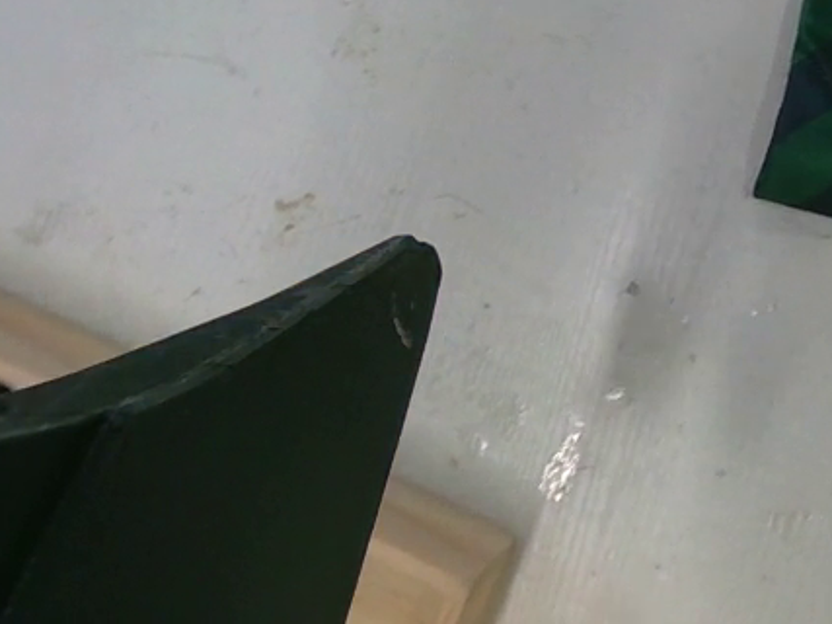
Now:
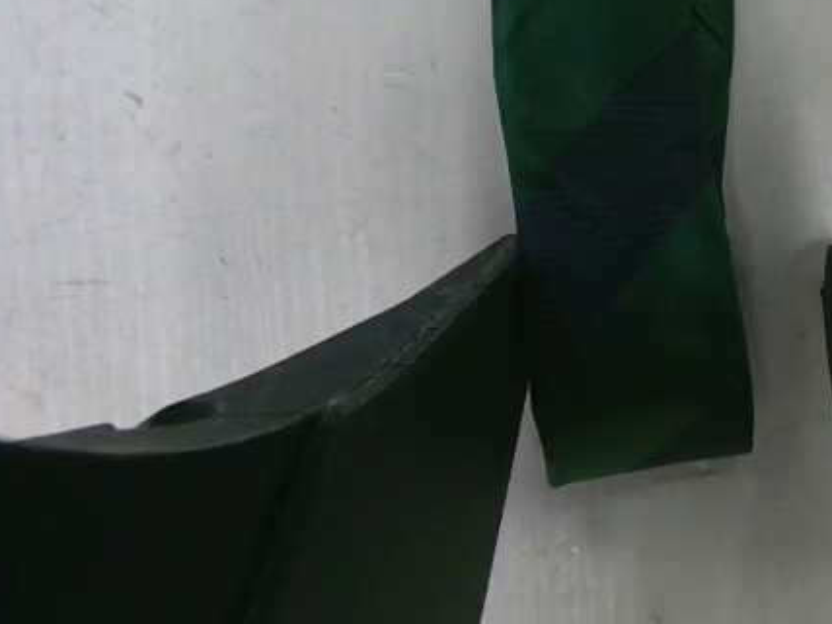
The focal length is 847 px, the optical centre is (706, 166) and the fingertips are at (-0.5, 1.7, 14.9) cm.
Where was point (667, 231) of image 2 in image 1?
out of view
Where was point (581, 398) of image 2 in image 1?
[791, 162]
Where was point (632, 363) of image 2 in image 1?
[820, 155]
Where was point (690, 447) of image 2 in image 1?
[827, 209]
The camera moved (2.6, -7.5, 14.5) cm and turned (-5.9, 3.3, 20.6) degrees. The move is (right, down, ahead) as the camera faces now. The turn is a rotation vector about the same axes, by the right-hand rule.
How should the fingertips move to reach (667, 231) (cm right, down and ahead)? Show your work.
Match in image 1: out of view, so can't triangulate
Depth ≈ 13.5 cm
Right of the camera = (x - centre x) · depth / focal length = (667 - 706) · 13.5 / 847 = -0.6 cm
Down from the camera = (y - centre y) · depth / focal length = (231 - 166) · 13.5 / 847 = 1.0 cm
From the fingertips = (right, down, depth) - fingertips = (-0.6, 1.0, 13.5) - (-0.5, 1.7, 14.9) = (-0.1, -0.7, -1.4) cm
Between the fingers? maybe
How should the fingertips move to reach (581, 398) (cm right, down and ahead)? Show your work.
Match in image 1: (791, 162)
Lens distortion: small
With the camera's turn undone = (791, 162) rotated by (5.9, -3.3, -20.6) degrees = (721, 55)
Shift in y = 55 - 398 = -343 px
Pixels from centre = 55 - 166 = -111 px
Depth = (focal length · move down - pixels from centre · move ahead) / shift = (847 · (-7.5) - (-111) · 14.5) / (-343) = (-6352.5 - (-1609.5)) / (-343) = -4743 / (-343) = 13.8 cm
Right of the camera = (x - centre x) · depth / focal length = (581 - 706) · 13.8 / 847 = -2.0 cm
Down from the camera = (y - centre y) · depth / focal length = (398 - 166) · 13.8 / 847 = 3.8 cm
From the fingertips = (right, down, depth) - fingertips = (-2.0, 3.8, 13.8) - (-0.5, 1.7, 14.9) = (-1.5, 2.1, -1.1) cm
Between the fingers? yes
